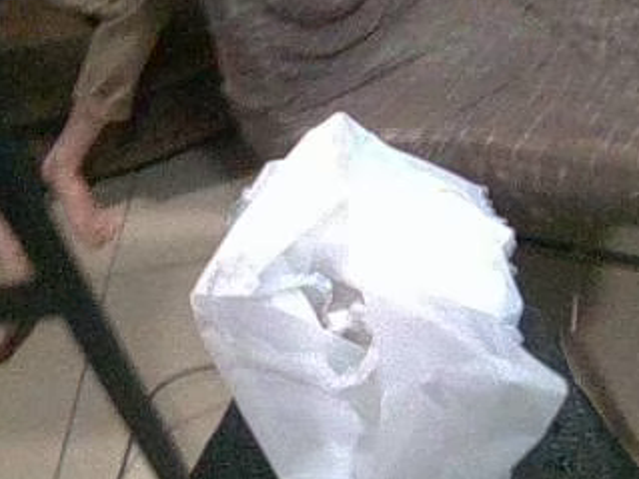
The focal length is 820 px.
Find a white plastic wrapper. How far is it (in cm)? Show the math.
Pixel: (359, 303)
Edge pixels: (259, 442), (520, 297)
Size in the image = √((520 - 259)² + (442 - 297)²) = 299 px
True size ≈ 2.5 cm
Distance from the camera = focal length · true size / size in the image = 820 · 2.5 / 299 = 6.9 cm
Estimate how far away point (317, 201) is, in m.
0.070
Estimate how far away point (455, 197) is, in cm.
7.6
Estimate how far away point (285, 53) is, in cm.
77.0
